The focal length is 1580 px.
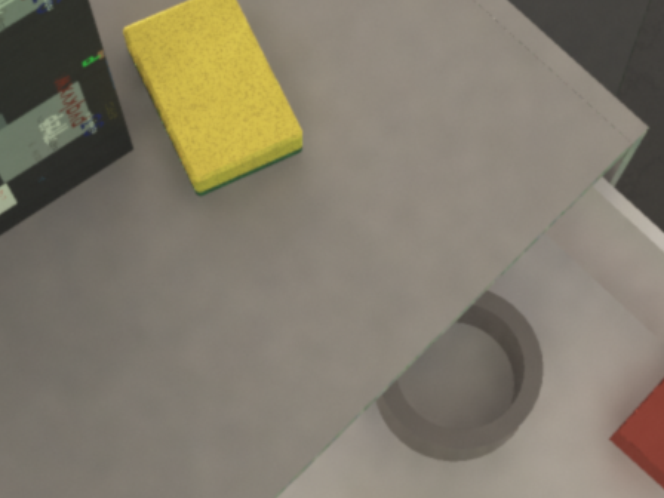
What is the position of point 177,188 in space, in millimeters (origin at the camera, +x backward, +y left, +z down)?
(-831, 82, -32)

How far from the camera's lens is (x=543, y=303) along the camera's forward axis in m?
0.986

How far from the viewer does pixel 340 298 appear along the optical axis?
81.6 cm

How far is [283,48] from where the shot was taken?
0.855 meters

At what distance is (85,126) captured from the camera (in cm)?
77.0

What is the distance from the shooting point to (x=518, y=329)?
3.056 feet

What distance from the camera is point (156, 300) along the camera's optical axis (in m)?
0.814

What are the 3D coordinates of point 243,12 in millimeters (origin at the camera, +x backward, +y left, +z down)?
(-860, 48, -129)

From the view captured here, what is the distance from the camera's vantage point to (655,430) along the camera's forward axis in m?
0.935

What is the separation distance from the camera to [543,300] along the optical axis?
0.987 meters

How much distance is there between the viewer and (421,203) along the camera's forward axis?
83.1 centimetres

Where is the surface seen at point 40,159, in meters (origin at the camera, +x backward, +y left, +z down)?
(-0.770, 0.142, -0.044)
